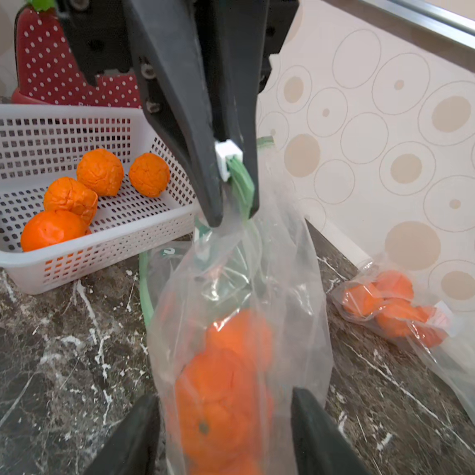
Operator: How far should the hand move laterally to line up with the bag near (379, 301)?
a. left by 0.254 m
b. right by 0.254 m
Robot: b
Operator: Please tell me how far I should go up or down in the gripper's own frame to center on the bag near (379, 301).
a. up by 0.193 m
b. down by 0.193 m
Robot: b
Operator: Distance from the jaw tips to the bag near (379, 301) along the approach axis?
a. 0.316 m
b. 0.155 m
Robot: a
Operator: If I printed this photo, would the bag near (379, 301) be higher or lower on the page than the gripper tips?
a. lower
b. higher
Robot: b
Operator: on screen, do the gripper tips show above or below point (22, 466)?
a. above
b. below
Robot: a
